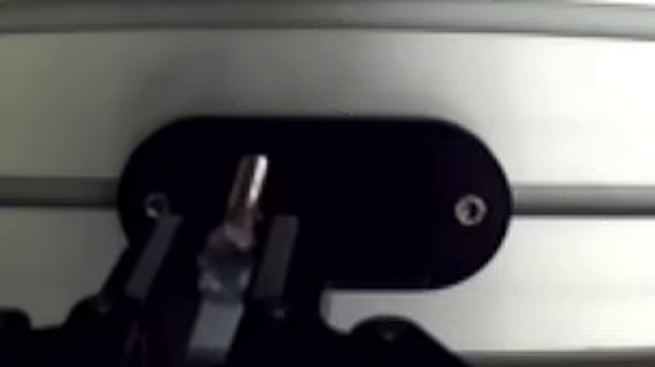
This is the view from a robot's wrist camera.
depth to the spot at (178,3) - 220 mm
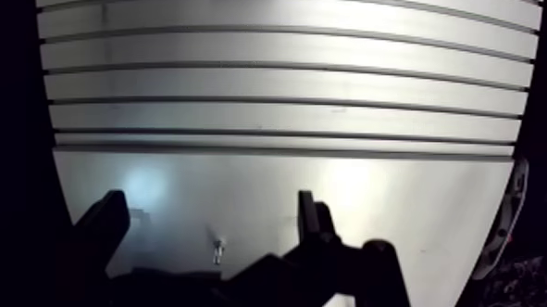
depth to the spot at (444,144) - 522 mm
